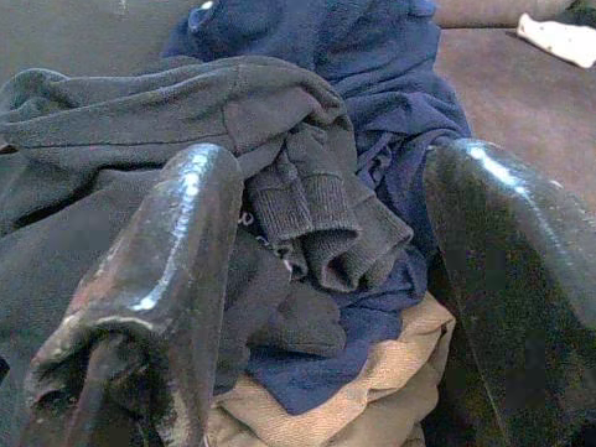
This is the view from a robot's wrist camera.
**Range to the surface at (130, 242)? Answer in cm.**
6.3 cm

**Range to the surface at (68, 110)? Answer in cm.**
21.1 cm

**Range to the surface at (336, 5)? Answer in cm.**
29.3 cm

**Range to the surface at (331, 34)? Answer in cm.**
30.3 cm

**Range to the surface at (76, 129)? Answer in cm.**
20.9 cm

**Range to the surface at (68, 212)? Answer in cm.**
19.6 cm

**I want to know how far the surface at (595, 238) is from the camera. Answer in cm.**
6.4 cm

